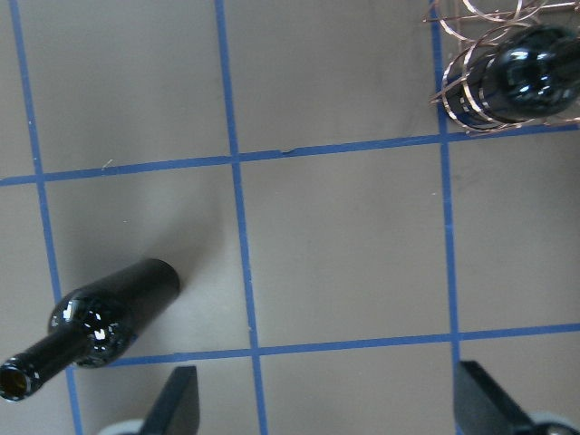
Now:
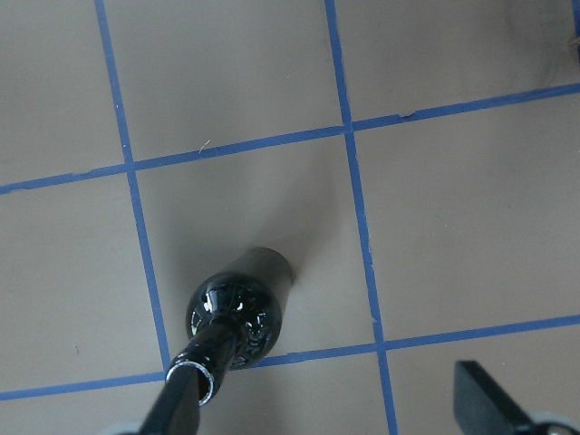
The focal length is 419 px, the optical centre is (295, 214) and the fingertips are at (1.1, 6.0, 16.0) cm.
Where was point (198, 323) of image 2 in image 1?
[56, 327]
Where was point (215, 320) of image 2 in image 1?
[67, 327]
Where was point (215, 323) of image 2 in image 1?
[65, 330]
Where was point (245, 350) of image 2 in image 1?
[93, 353]
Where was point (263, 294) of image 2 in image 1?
[118, 308]
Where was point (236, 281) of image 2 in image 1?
[97, 295]
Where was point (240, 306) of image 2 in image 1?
[96, 317]
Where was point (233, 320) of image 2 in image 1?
[82, 328]
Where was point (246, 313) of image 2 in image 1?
[100, 322]
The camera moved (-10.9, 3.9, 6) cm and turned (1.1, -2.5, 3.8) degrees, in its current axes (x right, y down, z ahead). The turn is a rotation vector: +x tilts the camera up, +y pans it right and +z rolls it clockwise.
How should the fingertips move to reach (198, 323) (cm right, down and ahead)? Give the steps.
In image 1: (56, 327)
Lens distortion: small
With the camera's turn undone = (56, 327) rotated by (-1.1, 2.5, -3.8) degrees = (86, 348)
Parallax in x = 86 − 198 = -112 px
Pixels from centre = 86 − 295 = -209 px
Depth = (focal length × move right − pixels from centre × move ahead) / parallax = (419 × (-10.9) − (-209) × 6) / (-112) = (-4567.1 − (-1254)) / (-112) = -3313.1 / (-112) = 29.6 cm
Right of the camera = (x − centre x) × depth / focal length = (198 − 295) × 29.6 / 419 = -6.9 cm
Down from the camera = (y − centre y) × depth / focal length = (323 − 214) × 29.6 / 419 = 7.7 cm
Offset = (right, down, depth) − fingertips = (-6.9, 7.7, 29.6) − (1.1, 6.0, 16.0) = (-8.0, 1.7, 13.6) cm
Would the fingertips close on that exact spot? no
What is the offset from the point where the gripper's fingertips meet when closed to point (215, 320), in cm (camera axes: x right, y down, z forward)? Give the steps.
In image 1: (67, 327)
Lens distortion: small
With the camera's turn undone = (67, 327) rotated by (-1.1, 2.5, -3.8) degrees = (97, 347)
Parallax in x = 97 − 215 = -118 px
Pixels from centre = 97 − 295 = -198 px
Depth = (focal length × move right − pixels from centre × move ahead) / parallax = (419 × (-10.9) − (-198) × 6) / (-118) = (-4567.1 − (-1188)) / (-118) = -3379.1 / (-118) = 28.6 cm
Right of the camera = (x − centre x) × depth / focal length = (215 − 295) × 28.6 / 419 = -5.5 cm
Down from the camera = (y − centre y) × depth / focal length = (320 − 214) × 28.6 / 419 = 7.2 cm
Offset = (right, down, depth) − fingertips = (-5.5, 7.2, 28.6) − (1.1, 6.0, 16.0) = (-6.6, 1.2, 12.6) cm
Would the fingertips close on that exact spot? no
